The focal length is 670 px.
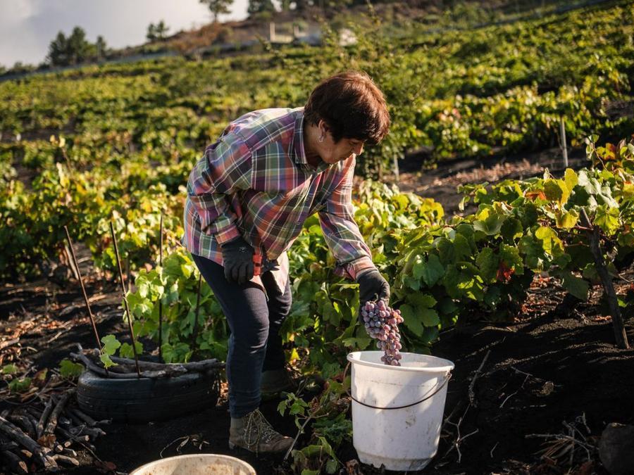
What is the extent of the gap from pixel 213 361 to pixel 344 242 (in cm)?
104

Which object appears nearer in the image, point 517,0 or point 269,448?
point 269,448

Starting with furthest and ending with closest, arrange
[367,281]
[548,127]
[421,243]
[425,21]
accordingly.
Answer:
[425,21], [548,127], [421,243], [367,281]

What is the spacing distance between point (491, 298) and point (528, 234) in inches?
12.3

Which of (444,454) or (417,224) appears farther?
(417,224)

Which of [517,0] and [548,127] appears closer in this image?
[548,127]

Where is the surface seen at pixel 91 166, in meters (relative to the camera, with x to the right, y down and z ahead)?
(-5.40, -1.71, 15.83)

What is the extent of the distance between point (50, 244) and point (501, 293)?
457cm

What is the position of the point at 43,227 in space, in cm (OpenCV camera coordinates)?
(-242, -9, 582)

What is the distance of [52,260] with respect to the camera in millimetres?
7057

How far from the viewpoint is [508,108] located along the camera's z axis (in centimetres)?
942

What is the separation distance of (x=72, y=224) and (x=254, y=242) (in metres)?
3.65

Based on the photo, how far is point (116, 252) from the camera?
3205mm

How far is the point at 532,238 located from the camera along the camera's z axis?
2588mm

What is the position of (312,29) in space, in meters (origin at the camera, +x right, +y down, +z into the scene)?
(-0.42, -18.75, 59.86)

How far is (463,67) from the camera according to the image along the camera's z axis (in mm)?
17960

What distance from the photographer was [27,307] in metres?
5.90

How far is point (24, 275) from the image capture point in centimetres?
689

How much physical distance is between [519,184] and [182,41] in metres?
55.1

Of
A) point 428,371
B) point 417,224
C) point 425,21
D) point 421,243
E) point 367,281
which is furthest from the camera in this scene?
point 425,21

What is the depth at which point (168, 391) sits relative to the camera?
3.13m

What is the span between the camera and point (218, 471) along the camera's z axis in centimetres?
224

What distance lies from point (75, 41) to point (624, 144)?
70.0 metres
